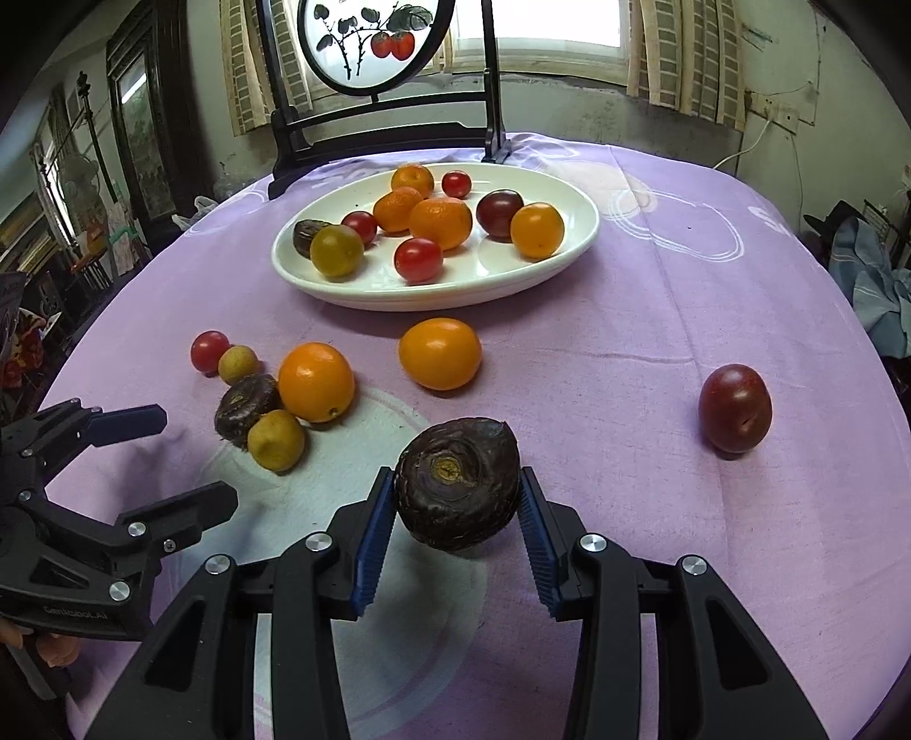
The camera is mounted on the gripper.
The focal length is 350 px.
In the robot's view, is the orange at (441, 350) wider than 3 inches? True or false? false
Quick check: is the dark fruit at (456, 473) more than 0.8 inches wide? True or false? true
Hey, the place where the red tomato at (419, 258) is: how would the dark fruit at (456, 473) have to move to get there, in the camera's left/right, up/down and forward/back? left: 0.9 inches; up: 4.2 inches; forward: 3.7 inches
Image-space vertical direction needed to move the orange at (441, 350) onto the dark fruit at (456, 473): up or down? down
